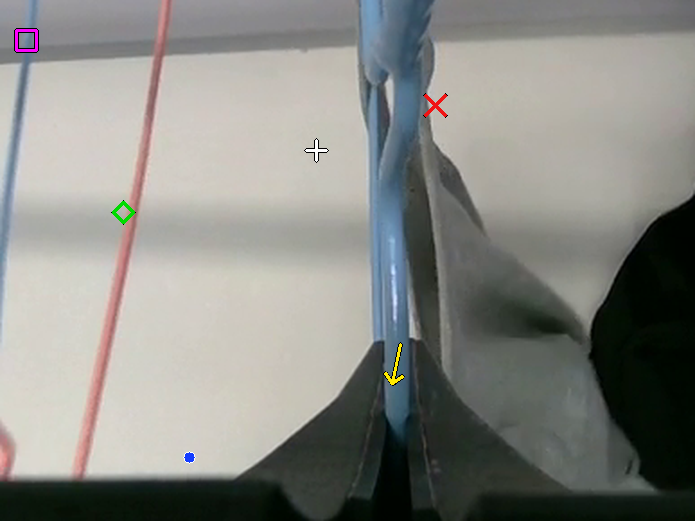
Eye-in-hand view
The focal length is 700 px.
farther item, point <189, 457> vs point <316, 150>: point <316, 150>
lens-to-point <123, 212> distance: 0.668 m
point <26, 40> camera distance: 0.753 m
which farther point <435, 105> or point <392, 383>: point <435, 105>
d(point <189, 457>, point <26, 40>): 0.475 m
